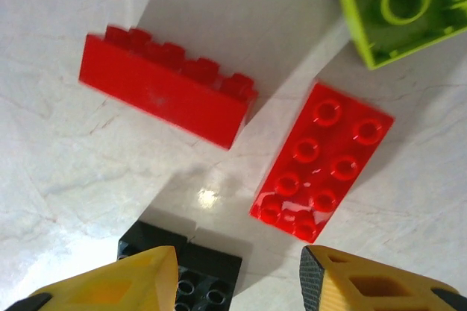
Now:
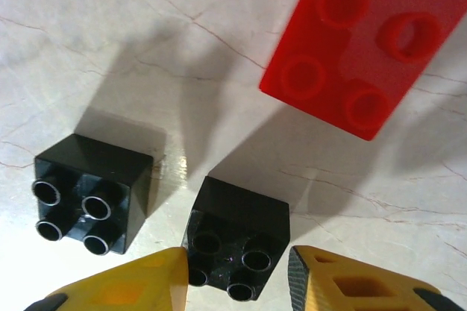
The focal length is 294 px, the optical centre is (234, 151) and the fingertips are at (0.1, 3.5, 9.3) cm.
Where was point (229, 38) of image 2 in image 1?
[234, 175]
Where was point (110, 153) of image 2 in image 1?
[160, 235]
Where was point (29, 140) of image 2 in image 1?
[109, 222]
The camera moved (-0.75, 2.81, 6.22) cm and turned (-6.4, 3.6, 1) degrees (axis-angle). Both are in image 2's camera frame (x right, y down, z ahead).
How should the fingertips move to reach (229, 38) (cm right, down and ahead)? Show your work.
Same point in image 1: (234, 175)
Lens distortion: small
Without the rotation = (234, 175) rotated by (6.4, -3.6, -1) degrees = (216, 142)
Parallax in y = 142 - 38 = 104 px
Pixels from centre = 142 - 151 = -9 px
Depth = (focal length · move down - pixels from centre · move ahead) / parallax = (294 · 2.81 - (-9) · 6.22) / 104 = (826.14 - (-55.98)) / 104 = 882.12 / 104 = 8.5 cm
Right of the camera = (x - centre x) · depth / focal length = (229 - 234) · 8.5 / 294 = -0.1 cm
Down from the camera = (y - centre y) · depth / focal length = (38 - 151) · 8.5 / 294 = -3.3 cm
Offset = (right, down, depth) - fingertips = (-0.1, -3.3, 8.5) - (0.1, 3.5, 9.3) = (-0.2, -6.8, -0.8) cm
Between the fingers? no
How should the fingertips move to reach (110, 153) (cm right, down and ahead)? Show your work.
Same point in image 1: (160, 235)
Lens distortion: small
Without the rotation = (160, 235) rotated by (6.4, -3.6, -1) degrees = (143, 203)
Parallax in y = 203 - 153 = 50 px
Pixels from centre = 203 - 151 = 52 px
Depth = (focal length · move down - pixels from centre · move ahead) / parallax = (294 · 2.81 - 52 · 6.22) / 50 = (826.14 - 323.44) / 50 = 502.7 / 50 = 10.1 cm
Right of the camera = (x - centre x) · depth / focal length = (110 - 234) · 10.1 / 294 = -4.3 cm
Down from the camera = (y - centre y) · depth / focal length = (153 - 151) · 10.1 / 294 = 0.1 cm
Offset = (right, down, depth) - fingertips = (-4.3, 0.1, 10.1) - (0.1, 3.5, 9.3) = (-4.4, -3.4, 0.8) cm
Between the fingers? no
